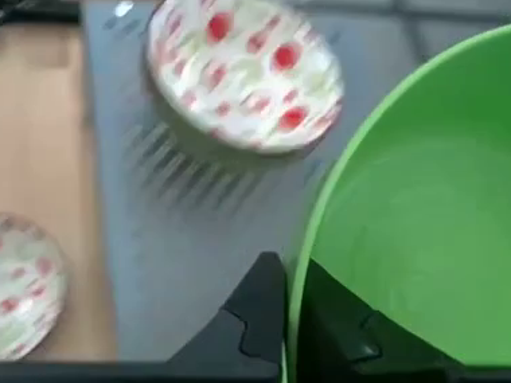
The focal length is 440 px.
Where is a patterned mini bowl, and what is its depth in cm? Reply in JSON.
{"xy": [244, 67], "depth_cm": 31.1}
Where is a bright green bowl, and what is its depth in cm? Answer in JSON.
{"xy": [488, 227], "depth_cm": 14.1}
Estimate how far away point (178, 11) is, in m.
0.282
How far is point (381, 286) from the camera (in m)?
0.135
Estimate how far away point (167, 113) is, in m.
0.261
